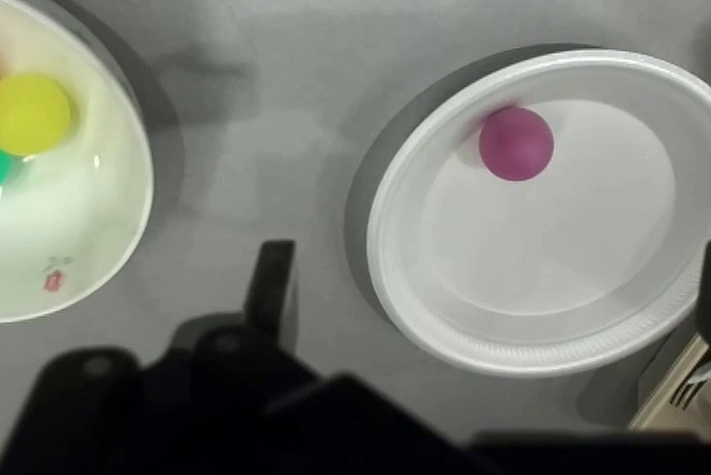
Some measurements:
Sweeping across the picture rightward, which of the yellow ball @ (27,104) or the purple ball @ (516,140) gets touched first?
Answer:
the yellow ball
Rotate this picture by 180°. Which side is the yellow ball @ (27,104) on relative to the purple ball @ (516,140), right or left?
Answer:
right
